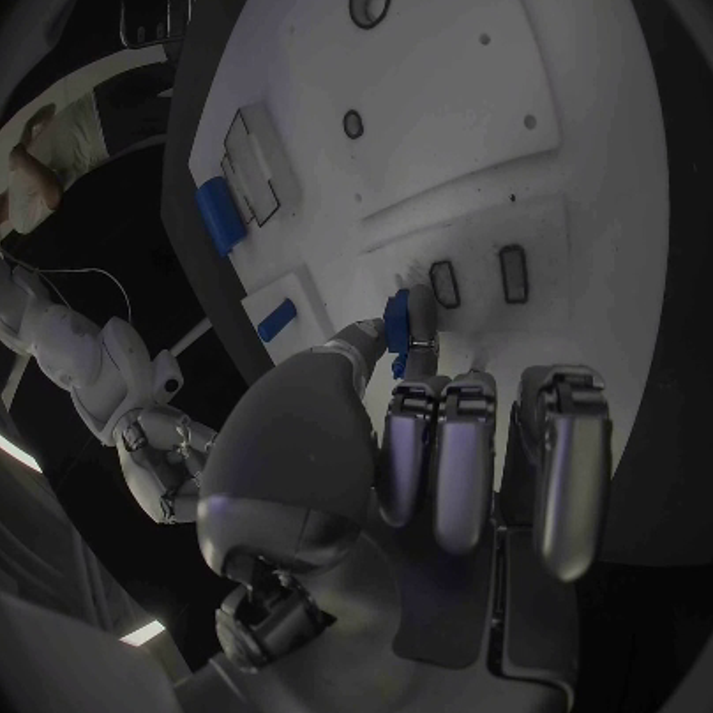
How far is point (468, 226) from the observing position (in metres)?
0.097

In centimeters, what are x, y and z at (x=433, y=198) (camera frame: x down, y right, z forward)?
(-6.5, 3.8, 10.8)

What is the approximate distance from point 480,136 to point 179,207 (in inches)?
18.88

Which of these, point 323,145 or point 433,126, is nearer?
point 433,126

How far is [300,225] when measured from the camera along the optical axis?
17.7cm

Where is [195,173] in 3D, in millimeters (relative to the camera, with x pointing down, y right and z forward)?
(-183, -207, 231)

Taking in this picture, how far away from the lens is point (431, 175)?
95 millimetres

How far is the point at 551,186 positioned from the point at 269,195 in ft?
0.549

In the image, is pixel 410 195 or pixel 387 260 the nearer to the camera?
pixel 410 195

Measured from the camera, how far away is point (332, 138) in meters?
0.113

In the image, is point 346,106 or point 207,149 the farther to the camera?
point 207,149

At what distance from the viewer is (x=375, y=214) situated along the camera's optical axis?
13.4 cm

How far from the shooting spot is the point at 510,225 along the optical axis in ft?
0.276

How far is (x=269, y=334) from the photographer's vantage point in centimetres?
20.1

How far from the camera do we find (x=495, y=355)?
0.132 m

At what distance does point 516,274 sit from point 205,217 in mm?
261

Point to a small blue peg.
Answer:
[396, 318]

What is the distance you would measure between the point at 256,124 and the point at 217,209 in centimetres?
9.4
